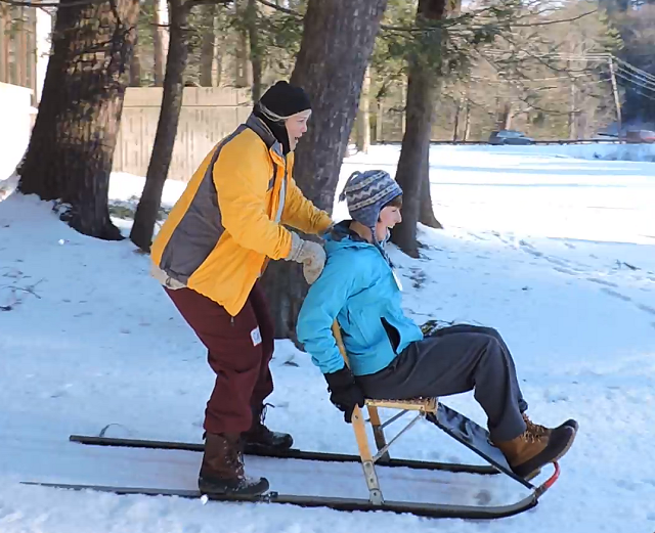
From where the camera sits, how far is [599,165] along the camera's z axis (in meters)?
36.2

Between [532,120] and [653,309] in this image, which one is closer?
[653,309]

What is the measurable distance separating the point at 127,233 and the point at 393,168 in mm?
16746

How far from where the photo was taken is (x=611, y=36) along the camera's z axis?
1742 cm

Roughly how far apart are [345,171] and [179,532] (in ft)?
67.9

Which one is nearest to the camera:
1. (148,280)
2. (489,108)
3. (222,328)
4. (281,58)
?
(222,328)

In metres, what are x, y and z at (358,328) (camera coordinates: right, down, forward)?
(0.14, 0.27, 3.70)

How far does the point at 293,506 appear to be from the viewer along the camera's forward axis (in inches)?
145

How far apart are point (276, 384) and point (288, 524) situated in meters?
1.99

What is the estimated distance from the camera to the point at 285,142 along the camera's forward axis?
370 centimetres

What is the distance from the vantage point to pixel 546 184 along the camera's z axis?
1045 inches

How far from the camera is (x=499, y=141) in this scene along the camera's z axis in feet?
173

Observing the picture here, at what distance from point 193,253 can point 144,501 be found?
43.0 inches

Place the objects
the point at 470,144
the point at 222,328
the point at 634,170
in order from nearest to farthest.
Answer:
the point at 222,328 < the point at 634,170 < the point at 470,144

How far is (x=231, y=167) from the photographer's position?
11.3 ft

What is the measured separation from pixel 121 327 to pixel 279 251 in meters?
3.59

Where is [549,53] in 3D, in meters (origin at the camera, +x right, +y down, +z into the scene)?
(2.82, -2.71, 10.77)

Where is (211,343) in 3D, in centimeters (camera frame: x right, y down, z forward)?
(-50, 33, 367)

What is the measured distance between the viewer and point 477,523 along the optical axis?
3617mm

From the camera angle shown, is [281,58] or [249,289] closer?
[249,289]

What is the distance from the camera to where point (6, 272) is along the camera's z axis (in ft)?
24.9

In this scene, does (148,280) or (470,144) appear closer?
(148,280)

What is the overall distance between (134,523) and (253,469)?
815 millimetres
